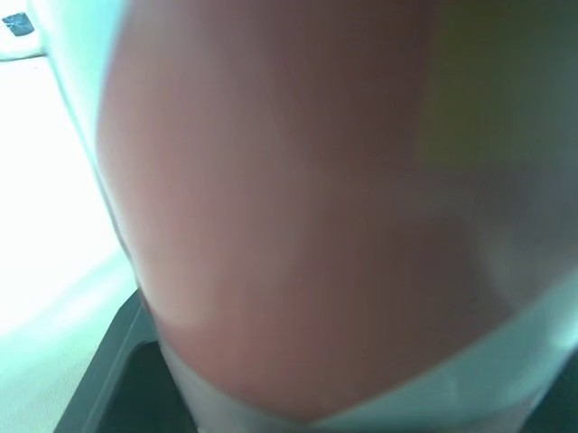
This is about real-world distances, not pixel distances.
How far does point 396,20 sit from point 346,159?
26mm

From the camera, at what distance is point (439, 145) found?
0.220 ft

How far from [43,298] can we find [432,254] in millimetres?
151

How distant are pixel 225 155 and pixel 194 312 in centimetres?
3.6

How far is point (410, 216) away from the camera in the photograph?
0.067m

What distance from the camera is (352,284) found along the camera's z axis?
68 millimetres

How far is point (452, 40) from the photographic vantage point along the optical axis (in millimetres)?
63

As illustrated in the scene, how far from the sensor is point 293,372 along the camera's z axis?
0.068 meters

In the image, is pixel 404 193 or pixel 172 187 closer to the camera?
pixel 404 193

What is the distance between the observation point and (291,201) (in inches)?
2.82

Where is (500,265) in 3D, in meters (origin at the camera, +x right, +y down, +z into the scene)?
(0.046, 0.011, 0.077)

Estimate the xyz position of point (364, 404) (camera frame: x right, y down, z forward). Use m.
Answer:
(0.014, 0.036, 0.066)

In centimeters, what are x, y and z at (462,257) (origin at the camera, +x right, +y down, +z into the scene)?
(3.4, 0.9, 7.1)

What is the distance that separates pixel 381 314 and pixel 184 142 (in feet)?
0.199

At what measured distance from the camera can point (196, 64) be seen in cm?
8.3

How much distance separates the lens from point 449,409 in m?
0.065

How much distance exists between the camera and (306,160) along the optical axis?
0.230 ft

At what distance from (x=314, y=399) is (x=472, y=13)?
77mm

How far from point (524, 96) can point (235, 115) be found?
0.188 feet

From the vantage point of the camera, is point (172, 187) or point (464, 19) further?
point (172, 187)
